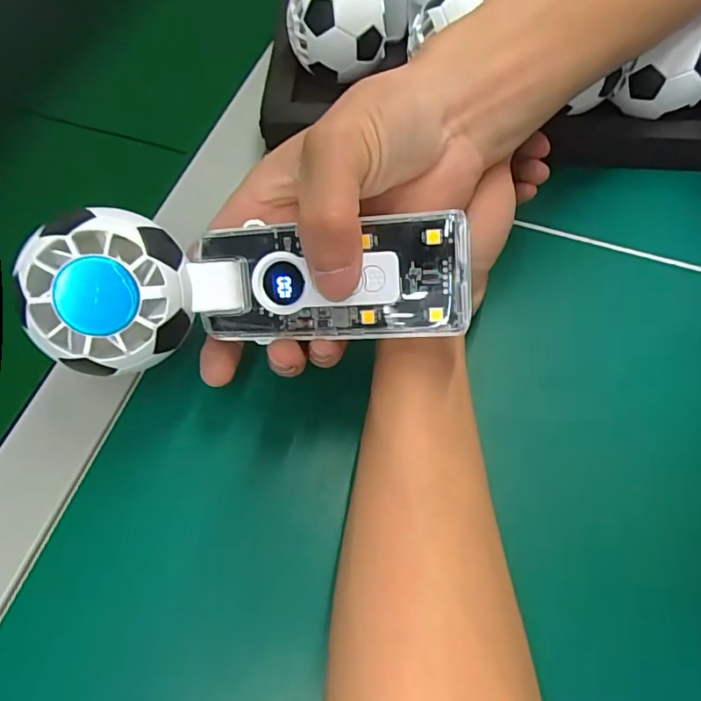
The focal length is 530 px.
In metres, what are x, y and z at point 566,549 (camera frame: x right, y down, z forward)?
(0.107, 0.099, 0.263)

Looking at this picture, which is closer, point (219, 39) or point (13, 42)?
point (13, 42)

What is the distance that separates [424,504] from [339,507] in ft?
0.220

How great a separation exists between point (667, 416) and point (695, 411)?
16mm

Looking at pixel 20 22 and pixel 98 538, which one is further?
pixel 20 22

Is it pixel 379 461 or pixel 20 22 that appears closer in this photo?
pixel 379 461

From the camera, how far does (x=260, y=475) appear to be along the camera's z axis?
242 millimetres

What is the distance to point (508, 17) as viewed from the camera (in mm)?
220

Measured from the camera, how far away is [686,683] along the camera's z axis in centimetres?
21.7

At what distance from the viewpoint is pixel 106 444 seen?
9.38 inches

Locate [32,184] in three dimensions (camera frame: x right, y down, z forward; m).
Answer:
(-0.875, -0.455, 1.467)

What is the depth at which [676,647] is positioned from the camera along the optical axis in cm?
22.6

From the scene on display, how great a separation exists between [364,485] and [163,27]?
64.49 inches

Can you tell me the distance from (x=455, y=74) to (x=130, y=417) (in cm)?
20.0

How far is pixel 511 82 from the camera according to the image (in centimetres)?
21.6

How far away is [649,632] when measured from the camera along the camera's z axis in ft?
0.761

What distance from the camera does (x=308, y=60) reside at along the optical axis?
0.329 m

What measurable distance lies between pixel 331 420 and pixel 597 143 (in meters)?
0.242

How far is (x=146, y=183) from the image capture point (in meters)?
1.664

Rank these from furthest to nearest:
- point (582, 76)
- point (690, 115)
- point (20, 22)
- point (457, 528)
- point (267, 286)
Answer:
point (20, 22) > point (690, 115) > point (582, 76) > point (267, 286) > point (457, 528)

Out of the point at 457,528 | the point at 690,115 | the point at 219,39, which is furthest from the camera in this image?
the point at 219,39

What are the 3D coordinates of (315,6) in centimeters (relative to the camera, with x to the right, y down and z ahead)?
(-2.0, -19.6, 30.4)

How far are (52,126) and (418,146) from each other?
164.9 cm
